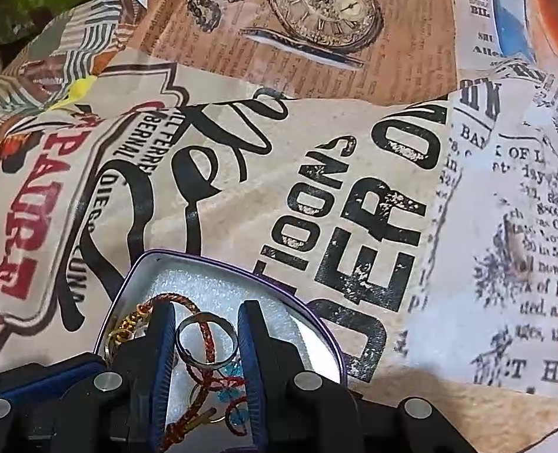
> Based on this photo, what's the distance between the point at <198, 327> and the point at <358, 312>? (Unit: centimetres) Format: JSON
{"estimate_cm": 7.0}
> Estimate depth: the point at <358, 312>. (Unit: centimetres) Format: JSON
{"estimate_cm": 15.6}
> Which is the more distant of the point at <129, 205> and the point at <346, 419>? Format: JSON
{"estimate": "point at <129, 205>"}
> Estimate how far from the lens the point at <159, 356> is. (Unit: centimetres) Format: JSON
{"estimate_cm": 8.4}
